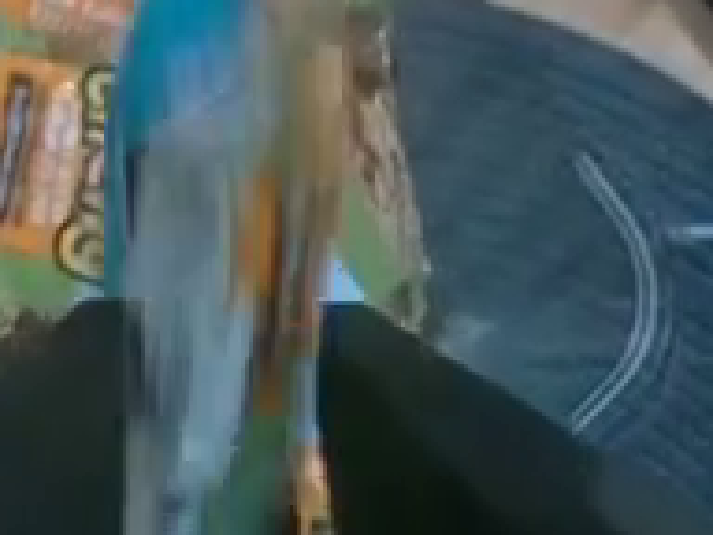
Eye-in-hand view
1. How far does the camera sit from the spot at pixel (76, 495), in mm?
Approximately 71 millimetres.
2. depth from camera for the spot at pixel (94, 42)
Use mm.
Approximately 179 millimetres.
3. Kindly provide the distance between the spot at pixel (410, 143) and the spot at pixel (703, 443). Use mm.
Approximately 86 millimetres.
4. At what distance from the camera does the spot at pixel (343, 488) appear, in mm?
Approximately 97 millimetres.
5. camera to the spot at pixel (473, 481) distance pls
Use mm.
Approximately 75 millimetres.
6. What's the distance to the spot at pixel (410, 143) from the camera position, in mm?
Approximately 236 millimetres.
